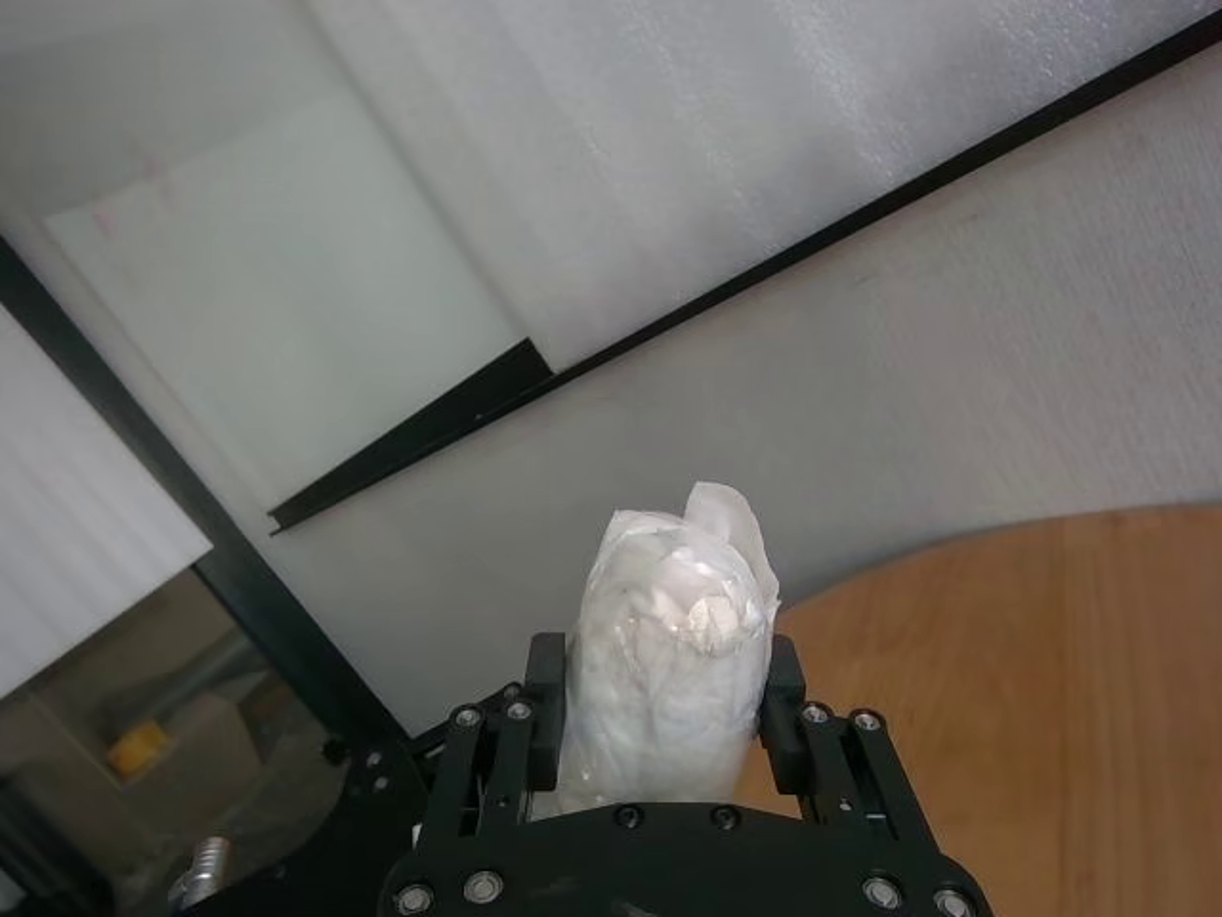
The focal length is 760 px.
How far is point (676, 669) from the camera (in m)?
0.150
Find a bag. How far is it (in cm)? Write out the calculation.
Location: (678, 612)
Edges: (572, 638), (765, 679)
Span in the image = √((765 - 572)² + (679 - 638)²) = 197 px
Real span ≈ 4.2 cm
Distance from the camera = focal length · real span / span in the image = 760 · 4.2 / 197 = 16.2 cm
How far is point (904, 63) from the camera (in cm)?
38.6
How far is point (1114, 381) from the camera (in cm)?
43.3
